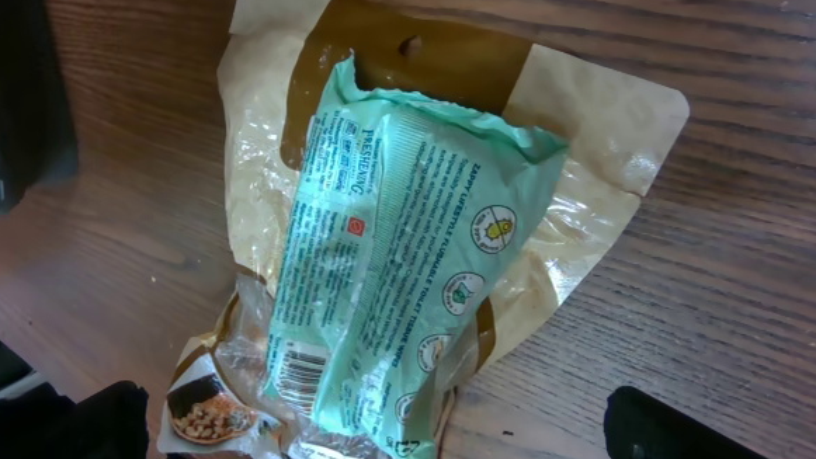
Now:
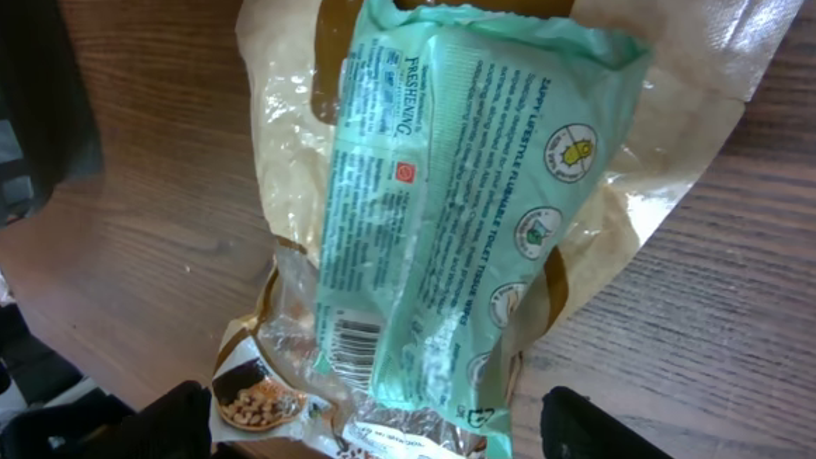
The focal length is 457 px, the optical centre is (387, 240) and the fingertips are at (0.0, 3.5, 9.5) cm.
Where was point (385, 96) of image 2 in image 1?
[342, 159]
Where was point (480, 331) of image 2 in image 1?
[409, 373]
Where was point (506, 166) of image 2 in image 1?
[440, 233]
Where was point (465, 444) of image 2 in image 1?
out of view
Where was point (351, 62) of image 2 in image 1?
[316, 127]
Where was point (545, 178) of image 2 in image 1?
[471, 248]
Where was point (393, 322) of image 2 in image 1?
[337, 356]
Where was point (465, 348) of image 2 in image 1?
[395, 387]
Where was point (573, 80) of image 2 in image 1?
[499, 168]
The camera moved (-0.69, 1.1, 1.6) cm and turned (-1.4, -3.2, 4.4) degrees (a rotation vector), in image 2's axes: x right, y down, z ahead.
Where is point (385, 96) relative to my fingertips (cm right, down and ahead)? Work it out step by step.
In image 1: (342, 159)
Lens distortion: small
Without the rotation = (342, 159) rotated by (1.4, 3.2, -4.4) degrees = (361, 151)
Disparity in y = 151 - 96 = 55 px
Pixels from centre = 151 - 240 = -89 px
Depth = (focal length * move down - pixels from centre * move ahead) / disparity = (457 * 1.1 - (-89) * 1.6) / 55 = (502.7 - (-142.4)) / 55 = 645.1 / 55 = 11.7 cm
Right of the camera = (x - centre x) * depth / focal length = (385 - 387) * 11.7 / 457 = -0.1 cm
Down from the camera = (y - centre y) * depth / focal length = (96 - 240) * 11.7 / 457 = -3.7 cm
Offset = (right, down, depth) - fingertips = (-0.1, -3.7, 11.7) - (0.0, 3.5, 9.5) = (-0.1, -7.2, 2.2) cm
Is that point where the fingertips would close? no
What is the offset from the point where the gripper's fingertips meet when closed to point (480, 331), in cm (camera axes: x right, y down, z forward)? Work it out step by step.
In image 1: (409, 373)
Lens distortion: small
Without the rotation = (409, 373) rotated by (1.4, 3.2, -4.4) degrees = (444, 359)
Disparity in x = 444 - 480 = -36 px
Pixels from centre = 444 - 387 = 57 px
Depth = (focal length * move right - pixels from centre * move ahead) / disparity = (457 * (-0.69) - 57 * 1.6) / (-36) = (-315.33 - 91.2) / (-36) = -406.53 / (-36) = 11.3 cm
Right of the camera = (x - centre x) * depth / focal length = (480 - 387) * 11.3 / 457 = 2.3 cm
Down from the camera = (y - centre y) * depth / focal length = (331 - 240) * 11.3 / 457 = 2.3 cm
Offset = (right, down, depth) - fingertips = (2.3, 2.3, 11.3) - (0.0, 3.5, 9.5) = (2.3, -1.2, 1.8) cm
Is that point where the fingertips would close? no
